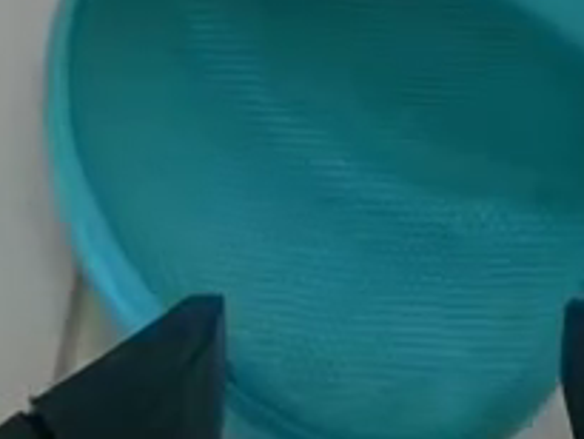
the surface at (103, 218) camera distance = 12 cm
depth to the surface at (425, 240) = 13 cm
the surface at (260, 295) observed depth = 12 cm
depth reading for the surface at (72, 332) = 13 cm
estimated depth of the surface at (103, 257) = 12 cm
